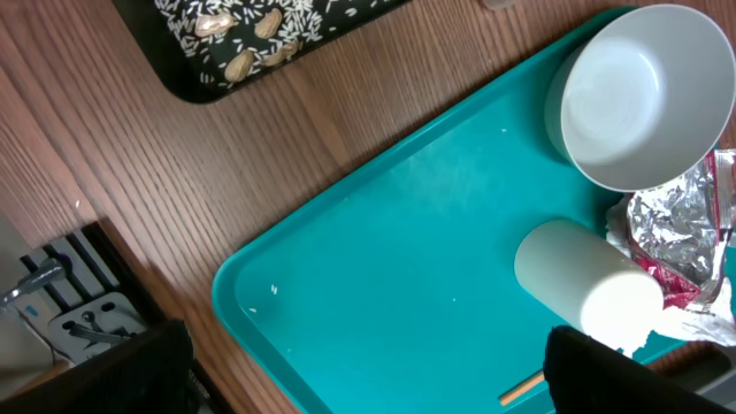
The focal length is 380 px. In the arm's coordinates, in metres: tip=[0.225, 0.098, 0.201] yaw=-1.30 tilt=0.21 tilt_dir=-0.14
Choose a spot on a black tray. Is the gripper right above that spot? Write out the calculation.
Black tray: pixel (254, 33)
Going straight down, the gripper lands at: (347, 182)
Gap right in the picture: about -0.065 m
Gap up in the picture: about 0.106 m
Picture right, in the arm's axes = (cos(yaw), sin(yaw)) = (cos(-1.30), sin(-1.30)) = (0.267, -0.964)
Picture up, in the arm's axes = (-sin(yaw), cos(yaw)) = (0.964, 0.267)
Move = gap right * picture right + gap up * picture up = -0.065 * (0.267, -0.964) + 0.106 * (0.964, 0.267) = (0.085, 0.091) m
New position = tip + move = (0.225, 0.098) + (0.085, 0.091) = (0.310, 0.189) m
Distance to move = sqrt(0.085^2 + 0.091^2) = 0.125 m
Lined up (within 0.02 m)? 0.125 >= 0.02, so no
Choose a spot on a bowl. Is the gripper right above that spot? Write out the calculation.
Bowl: pixel (644, 93)
Going straight down, the gripper lands at: (347, 182)
Gap right in the picture: about 0.229 m
Gap up in the picture: about 0.070 m
Picture right, in the arm's axes = (cos(yaw), sin(yaw)) = (cos(-1.30), sin(-1.30)) = (0.267, -0.964)
Picture up, in the arm's axes = (-sin(yaw), cos(yaw)) = (0.964, 0.267)
Move = gap right * picture right + gap up * picture up = 0.229 * (0.267, -0.964) + 0.070 * (0.964, 0.267) = (0.129, -0.202) m
New position = tip + move = (0.225, 0.098) + (0.129, -0.202) = (0.354, -0.104) m
Distance to move = sqrt(0.129^2 + (-0.202)^2) = 0.240 m
Lined up (within 0.02 m)? 0.240 >= 0.02, so no
